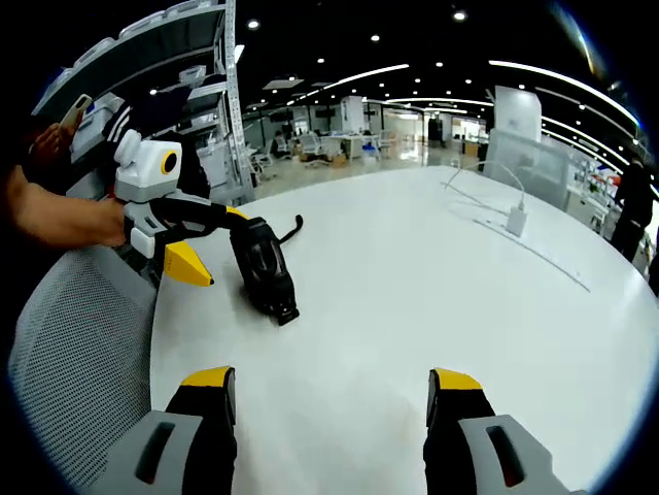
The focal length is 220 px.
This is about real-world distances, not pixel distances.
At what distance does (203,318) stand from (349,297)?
0.172 meters

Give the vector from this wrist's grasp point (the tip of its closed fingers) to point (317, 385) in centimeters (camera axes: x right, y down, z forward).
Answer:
(-1.5, 3.5, 2.9)

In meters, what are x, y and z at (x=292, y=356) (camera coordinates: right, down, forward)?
(-0.034, 0.082, 0.178)

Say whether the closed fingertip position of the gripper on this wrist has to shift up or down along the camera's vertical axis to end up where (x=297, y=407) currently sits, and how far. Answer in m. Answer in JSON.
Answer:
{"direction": "down", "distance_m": 0.048}

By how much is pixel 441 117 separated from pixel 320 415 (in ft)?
20.136

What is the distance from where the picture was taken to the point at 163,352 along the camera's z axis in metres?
0.175

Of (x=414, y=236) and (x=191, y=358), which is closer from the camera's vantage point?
(x=191, y=358)

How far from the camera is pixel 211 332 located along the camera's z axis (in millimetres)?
202

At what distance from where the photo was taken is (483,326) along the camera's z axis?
0.179 meters

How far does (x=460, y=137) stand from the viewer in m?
4.021

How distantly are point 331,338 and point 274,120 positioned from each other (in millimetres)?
5739

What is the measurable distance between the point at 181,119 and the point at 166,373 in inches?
51.34

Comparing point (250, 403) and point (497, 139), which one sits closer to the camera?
point (250, 403)

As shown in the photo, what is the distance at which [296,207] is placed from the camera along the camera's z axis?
0.470 metres

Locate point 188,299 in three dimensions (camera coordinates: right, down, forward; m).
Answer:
(-0.193, 0.049, 0.247)

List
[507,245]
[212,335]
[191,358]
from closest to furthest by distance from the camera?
[191,358], [212,335], [507,245]

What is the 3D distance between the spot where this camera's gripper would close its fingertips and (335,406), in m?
0.047

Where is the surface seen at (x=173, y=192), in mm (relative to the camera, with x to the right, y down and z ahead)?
(-201, -90, 213)

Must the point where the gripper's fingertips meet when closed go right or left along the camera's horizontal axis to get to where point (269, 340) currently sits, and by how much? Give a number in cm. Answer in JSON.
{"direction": "left", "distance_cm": 6.4}

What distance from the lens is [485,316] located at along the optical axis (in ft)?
0.619

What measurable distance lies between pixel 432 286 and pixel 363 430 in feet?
0.579

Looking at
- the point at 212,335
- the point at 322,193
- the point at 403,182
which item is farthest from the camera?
the point at 403,182

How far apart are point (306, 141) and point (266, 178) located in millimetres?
1401

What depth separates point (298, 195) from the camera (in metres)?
0.544

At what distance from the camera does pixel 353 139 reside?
403.8cm

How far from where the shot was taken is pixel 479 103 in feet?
10.770

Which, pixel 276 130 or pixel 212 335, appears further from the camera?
pixel 276 130
